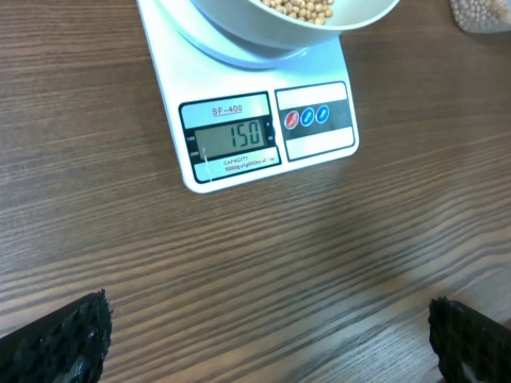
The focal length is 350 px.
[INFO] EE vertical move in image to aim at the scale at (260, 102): Up.
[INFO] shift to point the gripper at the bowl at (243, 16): 1.9 centimeters to the left, 7.6 centimeters up.
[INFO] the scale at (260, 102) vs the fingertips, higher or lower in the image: Higher.
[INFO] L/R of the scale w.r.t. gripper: Left.
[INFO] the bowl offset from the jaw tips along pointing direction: 13.6 centimeters.
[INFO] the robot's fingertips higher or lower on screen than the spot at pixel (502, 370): Higher.
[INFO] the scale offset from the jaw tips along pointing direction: 18.5 centimeters.
